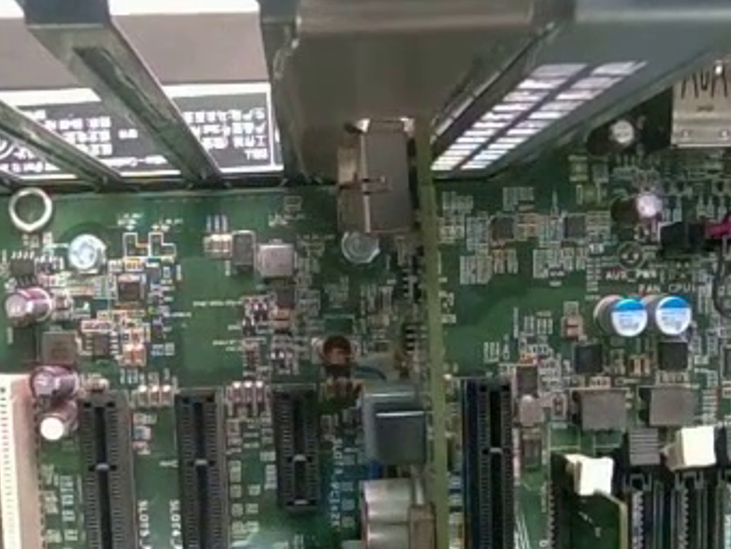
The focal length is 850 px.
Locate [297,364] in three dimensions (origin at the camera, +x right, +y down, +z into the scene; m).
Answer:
(-0.015, 0.020, 0.182)

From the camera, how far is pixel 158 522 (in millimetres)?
178

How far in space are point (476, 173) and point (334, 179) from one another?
0.099 feet

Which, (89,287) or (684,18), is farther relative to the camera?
(89,287)

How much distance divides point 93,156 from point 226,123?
1.31 inches

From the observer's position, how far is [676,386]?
0.608ft

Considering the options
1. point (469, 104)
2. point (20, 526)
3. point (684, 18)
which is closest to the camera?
point (684, 18)

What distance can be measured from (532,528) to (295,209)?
0.087m

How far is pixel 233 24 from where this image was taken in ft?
0.270

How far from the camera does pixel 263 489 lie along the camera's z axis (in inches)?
7.11

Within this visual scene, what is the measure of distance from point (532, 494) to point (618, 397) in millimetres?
28

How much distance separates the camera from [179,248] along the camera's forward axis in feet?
0.593

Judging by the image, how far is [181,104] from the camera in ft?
0.366

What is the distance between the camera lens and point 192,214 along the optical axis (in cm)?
18.1

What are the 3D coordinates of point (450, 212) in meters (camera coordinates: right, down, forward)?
(0.018, -0.013, 0.185)

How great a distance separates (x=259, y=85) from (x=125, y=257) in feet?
0.285

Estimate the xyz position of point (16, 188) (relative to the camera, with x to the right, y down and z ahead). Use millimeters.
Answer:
(-73, -18, 177)

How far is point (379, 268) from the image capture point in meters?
0.184

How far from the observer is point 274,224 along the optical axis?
0.182 meters

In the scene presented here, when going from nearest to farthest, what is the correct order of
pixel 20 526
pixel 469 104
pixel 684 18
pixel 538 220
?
1. pixel 684 18
2. pixel 469 104
3. pixel 20 526
4. pixel 538 220

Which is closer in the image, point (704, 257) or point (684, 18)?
point (684, 18)

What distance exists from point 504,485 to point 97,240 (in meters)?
0.100

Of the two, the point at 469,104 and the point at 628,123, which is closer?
the point at 469,104
